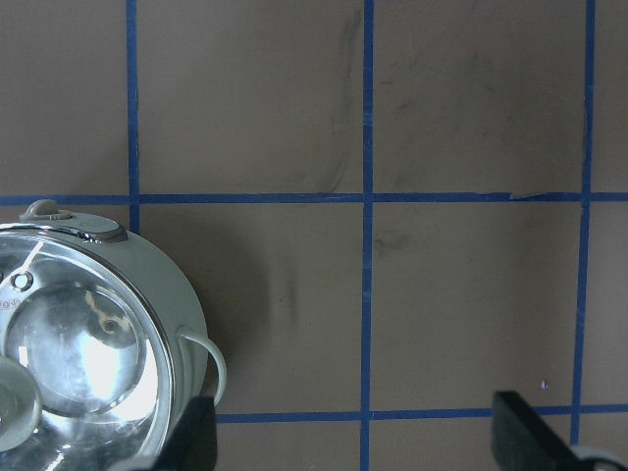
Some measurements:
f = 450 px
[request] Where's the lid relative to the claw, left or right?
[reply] left
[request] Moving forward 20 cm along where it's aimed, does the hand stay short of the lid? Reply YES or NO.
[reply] YES
